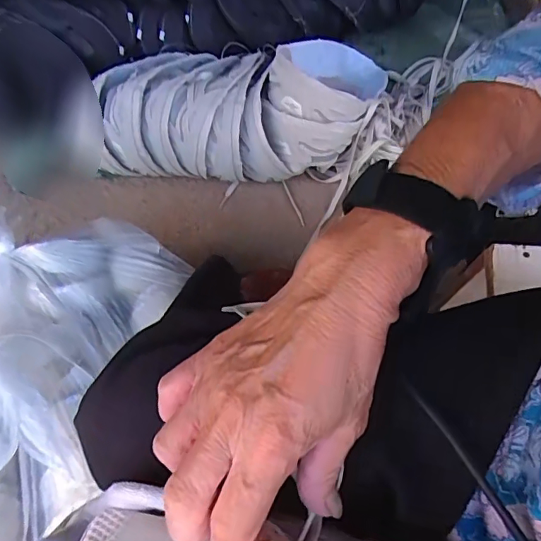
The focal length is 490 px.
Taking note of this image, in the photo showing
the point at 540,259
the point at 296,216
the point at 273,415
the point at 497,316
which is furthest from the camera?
the point at 296,216

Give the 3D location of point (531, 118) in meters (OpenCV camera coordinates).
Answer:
(0.121, -0.071, 0.227)

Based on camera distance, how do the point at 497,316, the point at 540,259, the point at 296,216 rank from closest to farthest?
the point at 497,316 < the point at 540,259 < the point at 296,216

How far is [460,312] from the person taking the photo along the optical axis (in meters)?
0.327

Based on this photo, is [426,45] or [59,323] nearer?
[59,323]

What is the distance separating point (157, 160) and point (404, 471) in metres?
0.517

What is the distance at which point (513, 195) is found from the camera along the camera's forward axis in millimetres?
282

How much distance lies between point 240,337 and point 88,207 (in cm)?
53.9

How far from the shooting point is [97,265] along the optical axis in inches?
18.13

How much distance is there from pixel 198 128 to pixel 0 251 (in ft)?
0.859

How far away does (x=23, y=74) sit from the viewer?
2.093 ft

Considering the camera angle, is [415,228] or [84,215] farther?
[84,215]

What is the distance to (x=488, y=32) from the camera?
0.702 m

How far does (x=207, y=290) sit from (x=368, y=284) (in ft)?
0.713

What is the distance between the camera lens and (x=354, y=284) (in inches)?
8.49

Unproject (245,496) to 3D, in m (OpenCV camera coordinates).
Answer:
(-0.010, 0.092, 0.199)

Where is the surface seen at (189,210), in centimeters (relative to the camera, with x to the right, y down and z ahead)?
(-11.4, -8.5, 68.7)

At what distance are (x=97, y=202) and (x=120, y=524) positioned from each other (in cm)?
53.4

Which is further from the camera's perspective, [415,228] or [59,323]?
[59,323]

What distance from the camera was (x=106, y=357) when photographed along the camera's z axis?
17.45 inches

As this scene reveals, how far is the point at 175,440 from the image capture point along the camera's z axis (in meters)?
0.222

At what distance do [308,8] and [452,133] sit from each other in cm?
54.3

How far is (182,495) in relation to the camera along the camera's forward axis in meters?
0.201
